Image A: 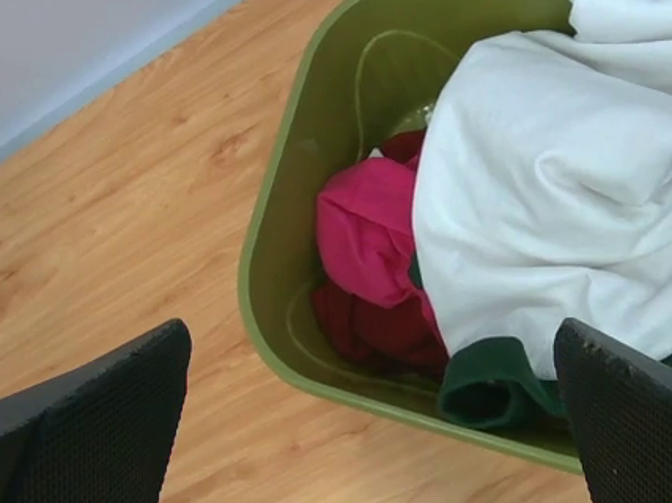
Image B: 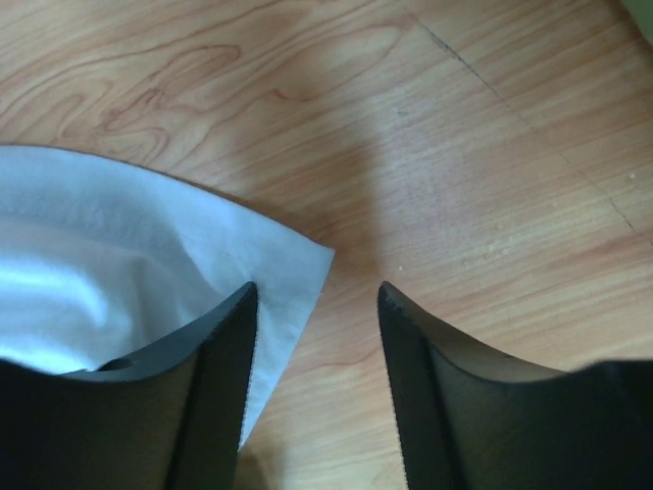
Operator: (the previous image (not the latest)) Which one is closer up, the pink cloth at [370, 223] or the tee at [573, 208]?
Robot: It looks like the tee is nearer.
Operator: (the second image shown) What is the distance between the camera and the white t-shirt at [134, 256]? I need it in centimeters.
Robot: Somewhere near 13.7 cm.
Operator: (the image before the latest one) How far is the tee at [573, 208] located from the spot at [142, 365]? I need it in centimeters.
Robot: Straight line: 24.6 cm.
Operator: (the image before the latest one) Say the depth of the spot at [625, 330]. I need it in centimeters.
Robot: The spot at [625, 330] sits about 30.8 cm away.
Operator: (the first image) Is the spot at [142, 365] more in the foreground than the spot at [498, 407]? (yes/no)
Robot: Yes
